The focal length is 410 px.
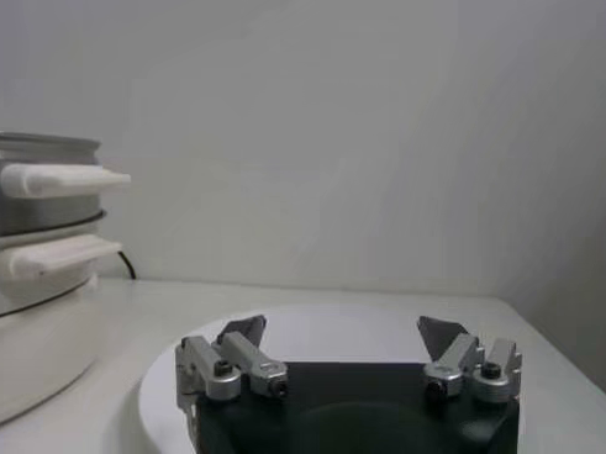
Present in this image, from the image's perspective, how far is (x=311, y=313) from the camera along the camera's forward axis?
1.621ft

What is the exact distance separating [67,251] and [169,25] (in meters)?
0.46

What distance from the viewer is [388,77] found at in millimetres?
596

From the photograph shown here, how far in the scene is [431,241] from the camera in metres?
0.63

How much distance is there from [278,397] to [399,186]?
0.52 metres

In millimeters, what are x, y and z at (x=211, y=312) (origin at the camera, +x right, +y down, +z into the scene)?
(-124, 117, 558)

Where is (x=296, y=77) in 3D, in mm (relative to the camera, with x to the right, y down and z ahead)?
(-9, -228, 616)

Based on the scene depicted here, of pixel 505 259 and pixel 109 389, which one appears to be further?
pixel 505 259

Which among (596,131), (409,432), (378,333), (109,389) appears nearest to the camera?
(409,432)

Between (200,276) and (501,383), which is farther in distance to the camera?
(200,276)

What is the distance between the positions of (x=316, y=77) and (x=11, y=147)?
0.42 meters

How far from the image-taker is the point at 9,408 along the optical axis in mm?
313

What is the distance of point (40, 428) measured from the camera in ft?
1.04

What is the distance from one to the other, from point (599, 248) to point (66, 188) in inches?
27.63

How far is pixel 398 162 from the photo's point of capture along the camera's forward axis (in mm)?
615

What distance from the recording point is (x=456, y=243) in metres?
0.62

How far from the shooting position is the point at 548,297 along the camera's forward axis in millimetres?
621

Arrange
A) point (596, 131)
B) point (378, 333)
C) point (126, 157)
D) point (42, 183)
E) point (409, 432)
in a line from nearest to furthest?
point (409, 432)
point (42, 183)
point (378, 333)
point (596, 131)
point (126, 157)

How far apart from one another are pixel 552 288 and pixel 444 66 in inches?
15.13

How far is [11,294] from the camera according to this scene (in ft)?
1.01

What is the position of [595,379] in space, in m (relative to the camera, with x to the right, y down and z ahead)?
(0.484, 0.252, 0.636)

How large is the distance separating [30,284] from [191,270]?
1.213 ft

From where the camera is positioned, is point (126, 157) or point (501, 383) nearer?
point (501, 383)
